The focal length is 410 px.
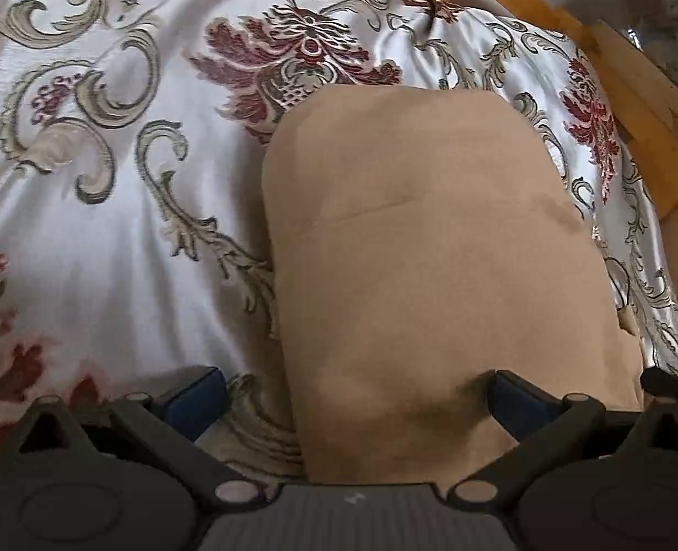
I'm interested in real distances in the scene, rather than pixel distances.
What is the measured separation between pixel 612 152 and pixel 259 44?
47.1 cm

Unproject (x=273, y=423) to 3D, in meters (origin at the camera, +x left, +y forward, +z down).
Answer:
(0.026, 0.152, 0.058)

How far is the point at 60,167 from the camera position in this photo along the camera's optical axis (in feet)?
0.475

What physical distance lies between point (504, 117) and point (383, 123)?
0.075 meters

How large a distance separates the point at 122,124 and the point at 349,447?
0.178 metres

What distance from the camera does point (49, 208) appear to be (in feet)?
0.449

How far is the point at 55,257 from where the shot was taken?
134 mm

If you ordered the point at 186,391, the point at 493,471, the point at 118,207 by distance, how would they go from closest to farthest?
the point at 493,471, the point at 186,391, the point at 118,207

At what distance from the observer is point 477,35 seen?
1.306ft

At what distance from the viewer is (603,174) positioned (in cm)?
41.7

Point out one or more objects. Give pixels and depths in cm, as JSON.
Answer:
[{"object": "floral bedspread", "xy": [76, 123], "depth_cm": 15.3}, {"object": "tan garment", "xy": [424, 244], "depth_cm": 15.8}]

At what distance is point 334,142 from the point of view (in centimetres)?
18.6

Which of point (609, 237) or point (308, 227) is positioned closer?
point (308, 227)

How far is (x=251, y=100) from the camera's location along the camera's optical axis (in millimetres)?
234

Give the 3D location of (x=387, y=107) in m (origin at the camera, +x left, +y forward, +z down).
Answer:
(-0.024, 0.196, -0.086)

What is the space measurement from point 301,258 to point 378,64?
0.723 feet

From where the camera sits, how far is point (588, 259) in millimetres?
173

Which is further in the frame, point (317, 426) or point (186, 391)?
point (317, 426)
